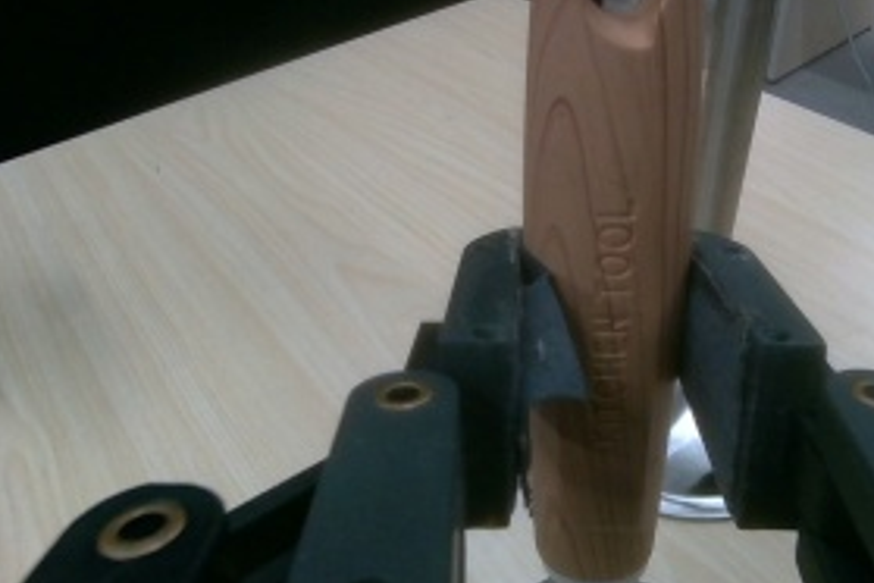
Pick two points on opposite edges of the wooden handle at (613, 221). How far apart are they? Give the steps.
Actual size ≈ 2.2 cm
Edge pixels: (525, 217), (691, 226)
Size in pixels = sqrt((691 - 525)^2 + (226 - 217)^2) = 166 px
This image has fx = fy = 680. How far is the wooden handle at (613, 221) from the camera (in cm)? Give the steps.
Distance from the camera = focal length * actual size / size in pixels = 680 * 2.2 / 166 = 9.0 cm
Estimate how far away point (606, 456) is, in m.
0.100
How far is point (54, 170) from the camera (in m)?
0.477
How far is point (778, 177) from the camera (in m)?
0.449
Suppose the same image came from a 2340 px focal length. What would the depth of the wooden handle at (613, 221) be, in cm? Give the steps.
Distance from the camera = focal length * actual size / size in pixels = 2340 * 2.2 / 166 = 31.0 cm
